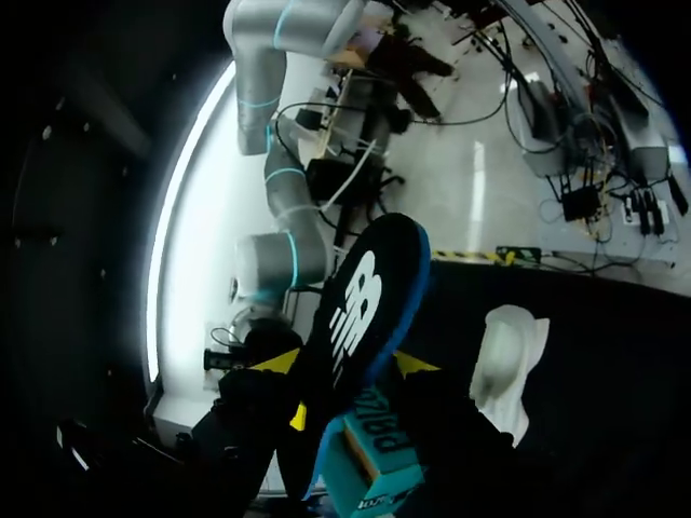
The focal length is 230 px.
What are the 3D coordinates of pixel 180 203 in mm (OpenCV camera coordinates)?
(-2305, -857, 2483)

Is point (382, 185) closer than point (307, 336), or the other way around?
point (382, 185)

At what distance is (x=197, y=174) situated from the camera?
8.267 ft

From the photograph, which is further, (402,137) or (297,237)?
(402,137)

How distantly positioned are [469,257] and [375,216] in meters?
1.372

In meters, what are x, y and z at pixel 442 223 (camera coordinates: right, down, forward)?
(0.703, -0.301, 1.555)

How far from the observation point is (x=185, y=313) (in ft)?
8.585

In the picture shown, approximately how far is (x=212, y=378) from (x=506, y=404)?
12.408ft

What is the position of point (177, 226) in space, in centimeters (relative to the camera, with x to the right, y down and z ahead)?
(-234.0, -53.8, 250.0)

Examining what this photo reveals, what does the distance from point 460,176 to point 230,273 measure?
2.856m

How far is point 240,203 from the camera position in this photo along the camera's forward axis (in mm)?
2764

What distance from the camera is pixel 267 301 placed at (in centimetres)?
36.1

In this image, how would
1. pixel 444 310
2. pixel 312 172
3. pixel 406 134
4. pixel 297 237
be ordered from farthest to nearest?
1. pixel 406 134
2. pixel 312 172
3. pixel 444 310
4. pixel 297 237

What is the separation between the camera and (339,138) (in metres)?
2.723

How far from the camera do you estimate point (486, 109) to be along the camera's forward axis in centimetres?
118.0

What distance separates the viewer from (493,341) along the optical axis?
0.274m

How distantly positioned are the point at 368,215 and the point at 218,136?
97.80 inches

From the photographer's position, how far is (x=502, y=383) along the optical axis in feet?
0.736

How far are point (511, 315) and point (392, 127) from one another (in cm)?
274.0

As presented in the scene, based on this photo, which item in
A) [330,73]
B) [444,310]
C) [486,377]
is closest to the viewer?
[486,377]

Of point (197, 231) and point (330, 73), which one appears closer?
point (197, 231)

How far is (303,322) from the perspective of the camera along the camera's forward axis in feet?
10.544

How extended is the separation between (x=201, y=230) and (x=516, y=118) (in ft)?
11.608
